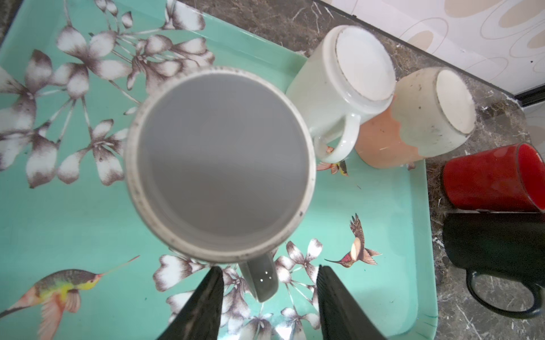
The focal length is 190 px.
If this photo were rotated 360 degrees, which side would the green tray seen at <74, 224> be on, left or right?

Left

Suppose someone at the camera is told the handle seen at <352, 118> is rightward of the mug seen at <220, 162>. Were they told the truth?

Yes

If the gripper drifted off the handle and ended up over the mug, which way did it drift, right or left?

Left

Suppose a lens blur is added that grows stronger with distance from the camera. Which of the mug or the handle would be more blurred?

The handle

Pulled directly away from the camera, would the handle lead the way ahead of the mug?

Yes

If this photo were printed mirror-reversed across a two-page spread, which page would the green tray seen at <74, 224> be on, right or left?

Right

